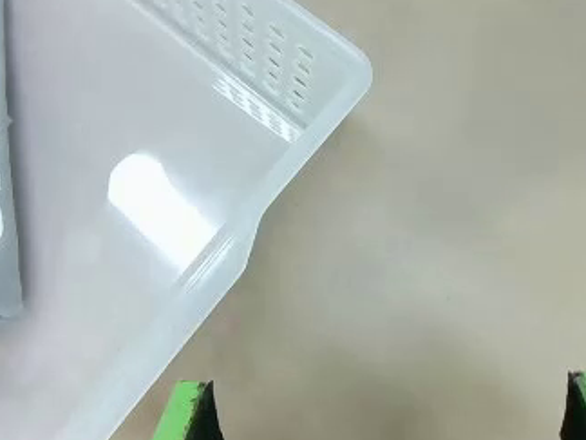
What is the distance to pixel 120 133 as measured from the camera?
26.5 centimetres

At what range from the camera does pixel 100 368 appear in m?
0.254

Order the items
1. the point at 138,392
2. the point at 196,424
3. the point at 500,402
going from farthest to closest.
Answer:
the point at 500,402 → the point at 138,392 → the point at 196,424

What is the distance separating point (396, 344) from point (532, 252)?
70 millimetres

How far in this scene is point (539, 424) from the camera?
25.2cm

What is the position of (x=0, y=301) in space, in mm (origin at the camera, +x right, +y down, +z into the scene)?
(-111, 31, 231)

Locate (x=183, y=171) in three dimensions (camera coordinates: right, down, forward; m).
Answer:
(-0.045, -0.020, 0.264)

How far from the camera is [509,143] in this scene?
269 mm

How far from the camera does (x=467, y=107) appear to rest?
0.270m

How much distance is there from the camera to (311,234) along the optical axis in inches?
10.29

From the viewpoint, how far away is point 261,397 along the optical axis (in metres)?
0.252

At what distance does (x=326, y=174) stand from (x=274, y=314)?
60mm

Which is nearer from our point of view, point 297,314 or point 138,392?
point 138,392

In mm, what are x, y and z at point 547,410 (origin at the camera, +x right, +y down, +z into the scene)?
(105, 81, 253)

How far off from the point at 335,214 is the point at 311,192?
0.013 m

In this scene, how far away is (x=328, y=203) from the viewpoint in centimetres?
26.3

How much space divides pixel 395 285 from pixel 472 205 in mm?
47

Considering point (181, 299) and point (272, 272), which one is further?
point (272, 272)

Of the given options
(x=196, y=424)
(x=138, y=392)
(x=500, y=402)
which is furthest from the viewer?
(x=500, y=402)

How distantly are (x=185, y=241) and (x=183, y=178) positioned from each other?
1.01 inches

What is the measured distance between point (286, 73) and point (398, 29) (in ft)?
0.230

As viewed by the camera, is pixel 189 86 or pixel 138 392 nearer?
pixel 138 392

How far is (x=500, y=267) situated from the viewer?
0.856 feet
